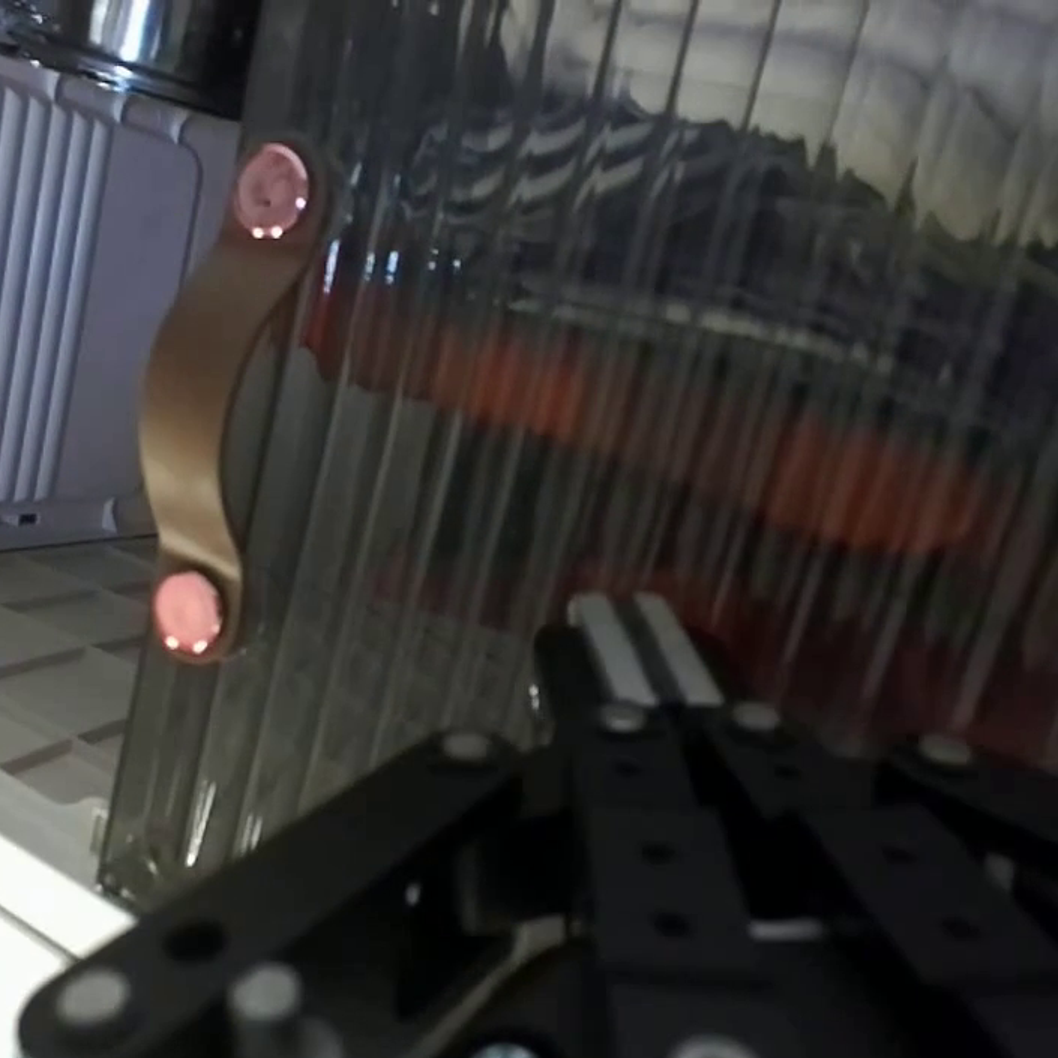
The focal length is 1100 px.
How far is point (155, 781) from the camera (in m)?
0.21
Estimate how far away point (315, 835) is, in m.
0.11
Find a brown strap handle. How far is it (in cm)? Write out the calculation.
Position in the image: (237, 294)
Edge pixels: (162, 646), (269, 143)
Size in pixels = √((269 - 162)² + (646 - 143)²) = 514 px
Physical size ≈ 9.1 cm
Depth = focal length · physical size / size in pixels = 1100 · 9.1 / 514 = 19.5 cm
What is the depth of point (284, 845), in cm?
10.4
